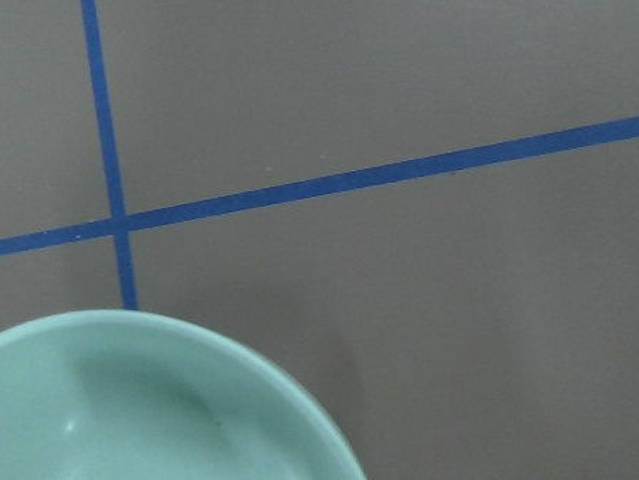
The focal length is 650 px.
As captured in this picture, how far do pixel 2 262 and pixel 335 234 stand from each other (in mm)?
223

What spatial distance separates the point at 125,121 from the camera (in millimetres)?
401

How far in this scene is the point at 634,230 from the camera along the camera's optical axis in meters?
0.318

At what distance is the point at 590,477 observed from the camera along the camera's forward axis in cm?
31.9

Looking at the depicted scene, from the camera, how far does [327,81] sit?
0.367m

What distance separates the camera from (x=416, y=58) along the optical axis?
35.3 centimetres

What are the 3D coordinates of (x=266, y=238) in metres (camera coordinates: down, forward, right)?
(-0.001, 0.372, -0.030)

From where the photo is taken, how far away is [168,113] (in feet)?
1.289

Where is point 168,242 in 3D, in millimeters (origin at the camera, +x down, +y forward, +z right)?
(2, 389, -89)

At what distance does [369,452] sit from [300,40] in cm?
23.2

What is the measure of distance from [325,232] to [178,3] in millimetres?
167

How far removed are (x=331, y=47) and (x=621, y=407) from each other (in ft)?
0.794

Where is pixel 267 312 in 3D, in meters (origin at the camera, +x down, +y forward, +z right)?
(0.041, 0.370, -0.029)

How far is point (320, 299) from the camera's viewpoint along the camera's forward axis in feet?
1.186

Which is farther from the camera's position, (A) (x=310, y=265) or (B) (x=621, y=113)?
(A) (x=310, y=265)

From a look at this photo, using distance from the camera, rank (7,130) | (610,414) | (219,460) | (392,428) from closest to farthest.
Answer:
(219,460), (610,414), (392,428), (7,130)

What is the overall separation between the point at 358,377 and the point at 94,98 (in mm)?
235

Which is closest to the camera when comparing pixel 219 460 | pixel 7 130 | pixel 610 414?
pixel 219 460

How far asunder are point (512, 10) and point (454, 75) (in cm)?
4.4

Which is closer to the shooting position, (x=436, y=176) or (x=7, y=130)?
(x=436, y=176)

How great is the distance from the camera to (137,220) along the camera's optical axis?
396 millimetres

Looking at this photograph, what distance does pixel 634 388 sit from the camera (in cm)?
31.5

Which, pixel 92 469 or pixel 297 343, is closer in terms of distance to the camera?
pixel 92 469
